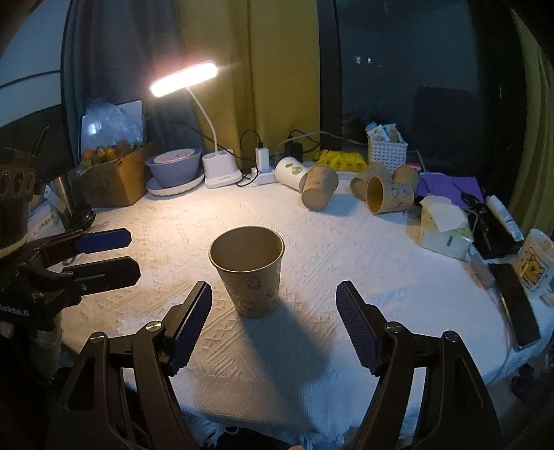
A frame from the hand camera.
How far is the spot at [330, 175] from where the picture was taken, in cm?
41.7 cm.
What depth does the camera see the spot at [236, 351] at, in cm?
18.5 cm.
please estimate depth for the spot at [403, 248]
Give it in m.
0.298 m.
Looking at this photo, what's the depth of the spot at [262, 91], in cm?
47.9 cm.
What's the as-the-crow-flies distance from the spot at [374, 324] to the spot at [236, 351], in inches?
6.4 in.
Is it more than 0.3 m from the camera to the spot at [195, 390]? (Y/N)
N.
